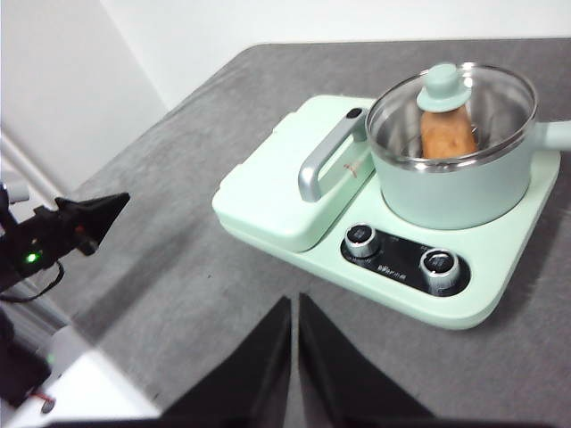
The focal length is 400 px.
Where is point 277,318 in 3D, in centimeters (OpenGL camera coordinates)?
(-0.4, -2.8, -10.5)

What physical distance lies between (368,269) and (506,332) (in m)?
0.138

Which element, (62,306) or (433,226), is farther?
(62,306)

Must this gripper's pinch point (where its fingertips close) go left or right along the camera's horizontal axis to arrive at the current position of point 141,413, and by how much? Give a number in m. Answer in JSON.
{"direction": "left", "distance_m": 0.169}

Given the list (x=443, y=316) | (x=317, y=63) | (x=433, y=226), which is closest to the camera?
(x=443, y=316)

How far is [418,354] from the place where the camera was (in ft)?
1.284

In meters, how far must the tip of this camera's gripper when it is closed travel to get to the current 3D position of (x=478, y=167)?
0.286

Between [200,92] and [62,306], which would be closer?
[62,306]

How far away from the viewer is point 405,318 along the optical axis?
42.1 cm

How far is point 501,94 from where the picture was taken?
1.318 feet

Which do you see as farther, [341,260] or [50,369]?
[50,369]

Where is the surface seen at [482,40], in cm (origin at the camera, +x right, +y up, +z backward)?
(34.5, 31.4, -73.6)

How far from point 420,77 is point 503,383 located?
0.305 metres

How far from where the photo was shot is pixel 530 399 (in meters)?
0.335

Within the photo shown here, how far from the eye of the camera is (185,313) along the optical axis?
52.8cm

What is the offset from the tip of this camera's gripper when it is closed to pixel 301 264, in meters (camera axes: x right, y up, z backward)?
(0.009, -0.030, -0.340)

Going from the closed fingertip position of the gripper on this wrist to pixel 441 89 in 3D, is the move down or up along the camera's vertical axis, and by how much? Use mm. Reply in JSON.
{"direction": "up", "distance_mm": 141}

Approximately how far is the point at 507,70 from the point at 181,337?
18.50 inches

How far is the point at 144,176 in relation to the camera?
0.815 meters

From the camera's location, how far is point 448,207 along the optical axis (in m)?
0.386

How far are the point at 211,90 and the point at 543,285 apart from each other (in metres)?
0.836

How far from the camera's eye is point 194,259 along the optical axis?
59.4 centimetres

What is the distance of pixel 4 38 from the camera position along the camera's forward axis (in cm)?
121.2

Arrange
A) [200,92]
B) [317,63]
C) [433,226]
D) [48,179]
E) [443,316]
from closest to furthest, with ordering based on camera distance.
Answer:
[443,316] → [433,226] → [317,63] → [200,92] → [48,179]

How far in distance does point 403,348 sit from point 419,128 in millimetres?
228

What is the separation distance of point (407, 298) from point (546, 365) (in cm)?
12.7

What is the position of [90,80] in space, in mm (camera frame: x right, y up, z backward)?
(-716, 469, -1434)
